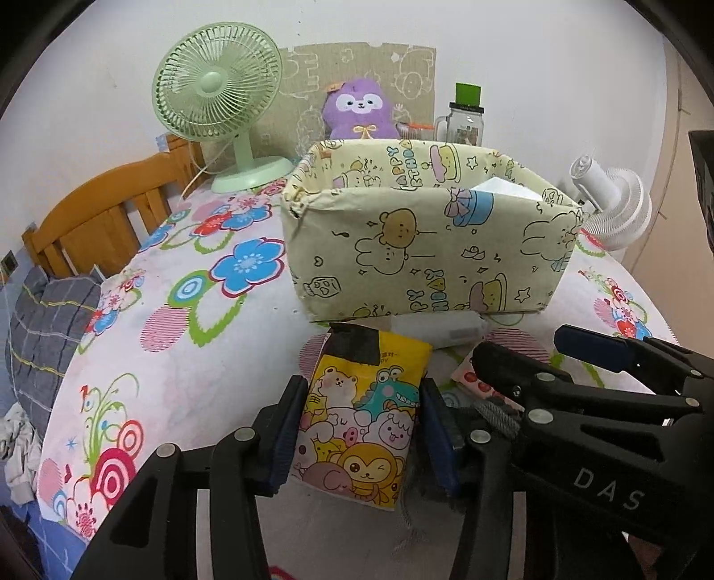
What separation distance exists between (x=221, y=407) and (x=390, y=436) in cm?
11.5

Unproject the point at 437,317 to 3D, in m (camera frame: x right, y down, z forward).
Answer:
(0.051, 0.004, 0.173)

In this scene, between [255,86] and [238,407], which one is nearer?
[238,407]

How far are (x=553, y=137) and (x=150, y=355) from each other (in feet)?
3.194

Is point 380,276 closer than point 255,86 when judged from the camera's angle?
Yes

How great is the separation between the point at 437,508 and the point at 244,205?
42.3 cm

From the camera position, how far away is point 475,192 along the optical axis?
125 mm

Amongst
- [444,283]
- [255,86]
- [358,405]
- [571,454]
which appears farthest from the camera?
[255,86]

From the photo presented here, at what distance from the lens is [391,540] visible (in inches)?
3.88

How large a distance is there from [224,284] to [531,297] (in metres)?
0.264

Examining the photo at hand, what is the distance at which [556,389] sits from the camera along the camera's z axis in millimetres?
68

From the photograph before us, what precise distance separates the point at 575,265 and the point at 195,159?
729mm

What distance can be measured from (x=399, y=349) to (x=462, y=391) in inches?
2.74

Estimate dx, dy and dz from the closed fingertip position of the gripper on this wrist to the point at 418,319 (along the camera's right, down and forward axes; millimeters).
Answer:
(38, -30, 43)

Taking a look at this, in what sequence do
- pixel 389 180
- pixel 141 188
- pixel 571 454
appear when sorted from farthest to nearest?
1. pixel 141 188
2. pixel 389 180
3. pixel 571 454

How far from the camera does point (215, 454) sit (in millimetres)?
64

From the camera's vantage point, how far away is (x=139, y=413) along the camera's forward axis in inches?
5.54

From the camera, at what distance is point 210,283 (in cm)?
23.8

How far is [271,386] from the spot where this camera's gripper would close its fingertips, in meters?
0.065

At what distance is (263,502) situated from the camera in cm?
11.2

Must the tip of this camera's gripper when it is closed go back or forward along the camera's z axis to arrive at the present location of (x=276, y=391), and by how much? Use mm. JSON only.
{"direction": "forward", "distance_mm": 29}

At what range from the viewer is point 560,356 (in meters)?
0.165

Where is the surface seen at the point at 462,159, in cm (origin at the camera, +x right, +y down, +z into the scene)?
(10.5, -15.6, 23.5)

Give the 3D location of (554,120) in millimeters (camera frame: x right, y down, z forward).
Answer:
(548, -541, 483)

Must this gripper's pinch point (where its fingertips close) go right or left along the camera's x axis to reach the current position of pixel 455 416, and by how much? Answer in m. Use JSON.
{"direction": "right", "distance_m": 0.033}

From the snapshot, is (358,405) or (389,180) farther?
(389,180)

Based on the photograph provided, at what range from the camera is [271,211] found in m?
0.342
